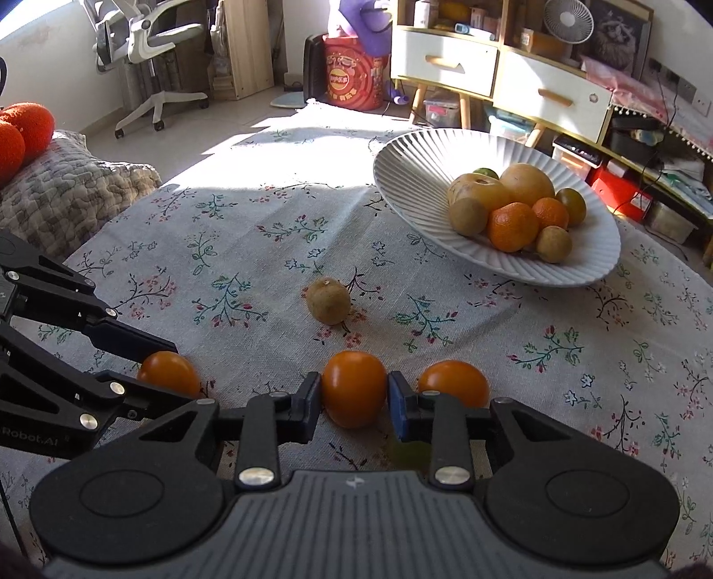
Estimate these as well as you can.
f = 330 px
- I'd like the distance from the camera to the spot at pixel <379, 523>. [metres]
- about 0.043 metres
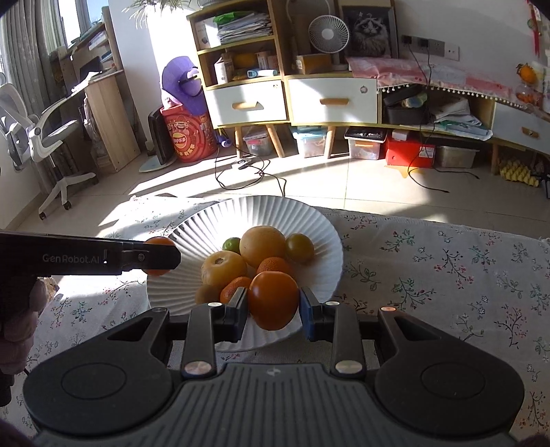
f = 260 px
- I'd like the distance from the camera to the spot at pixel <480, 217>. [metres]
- about 0.704 metres
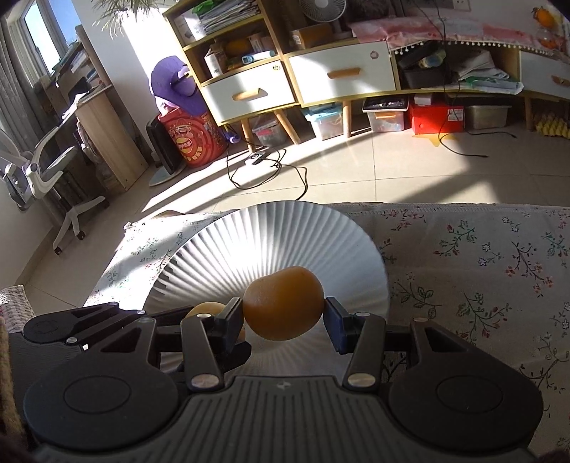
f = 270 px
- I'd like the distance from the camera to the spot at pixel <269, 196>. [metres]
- about 0.910 metres
